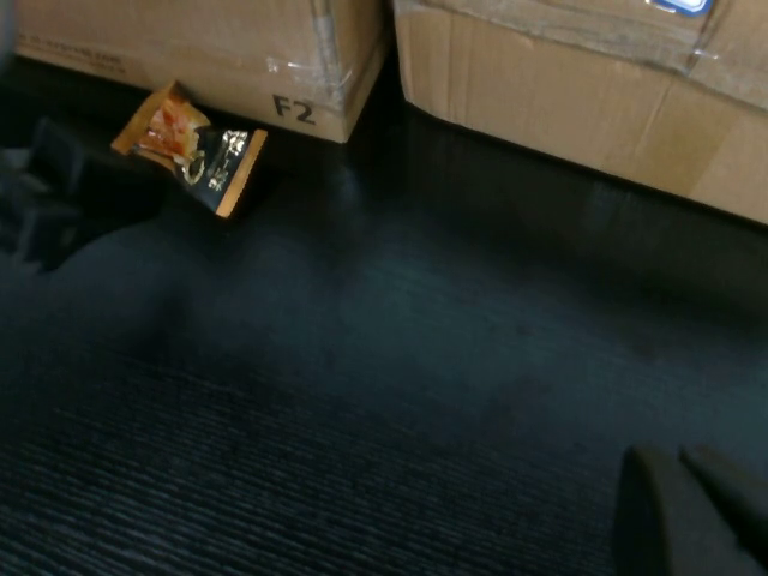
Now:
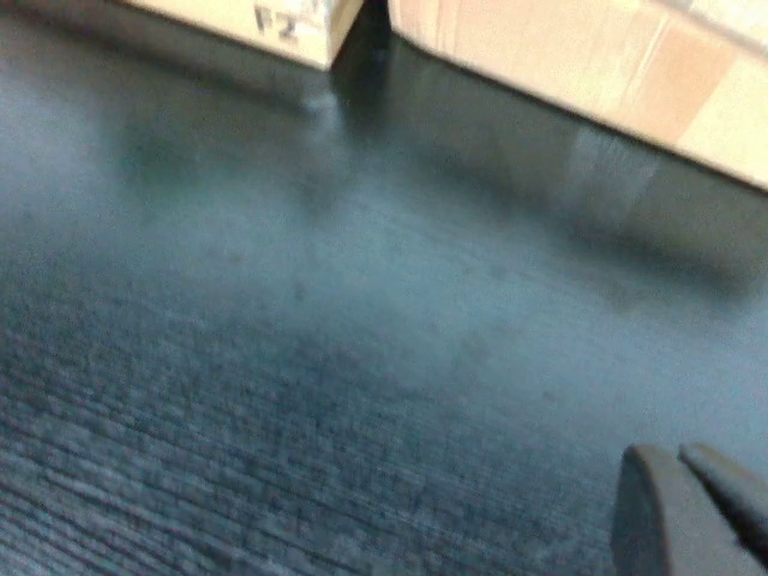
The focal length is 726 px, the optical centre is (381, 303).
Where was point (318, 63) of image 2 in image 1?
[336, 142]
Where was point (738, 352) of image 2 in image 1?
[767, 395]
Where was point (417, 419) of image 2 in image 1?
[450, 477]
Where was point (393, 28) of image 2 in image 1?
[406, 104]
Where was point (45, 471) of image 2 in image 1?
[95, 542]
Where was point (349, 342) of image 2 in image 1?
[381, 403]
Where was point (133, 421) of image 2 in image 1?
[177, 490]
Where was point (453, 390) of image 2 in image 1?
[484, 446]
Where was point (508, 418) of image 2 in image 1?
[541, 472]
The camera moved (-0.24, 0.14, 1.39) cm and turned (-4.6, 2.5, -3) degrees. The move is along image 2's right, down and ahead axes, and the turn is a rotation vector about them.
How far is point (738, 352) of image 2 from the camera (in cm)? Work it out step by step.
Match in image 1: (767, 395)
Lens distortion: small
With the camera's turn undone = (767, 395) rotated by (4.6, -2.5, 3) degrees = (721, 354)
Disparity in x = 721 − 738 = -17 px
Pixels from centre = 721 − 381 = 340 px
Depth = (focal length × move right − pixels from centre × move ahead) ÷ disparity = (726 × (-0.24) − 340 × 1.39) ÷ (-17) = (-174.24 − 472.6) ÷ (-17) = -646.84 ÷ (-17) = 38.0 cm
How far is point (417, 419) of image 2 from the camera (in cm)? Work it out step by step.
Match in image 1: (450, 477)
Lens distortion: small
With the camera's turn undone = (450, 477) rotated by (4.6, -2.5, 3) degrees = (410, 418)
Disparity in x = 410 − 417 = -7 px, too small to triangulate
Depth by eye ≈ 36.1 cm
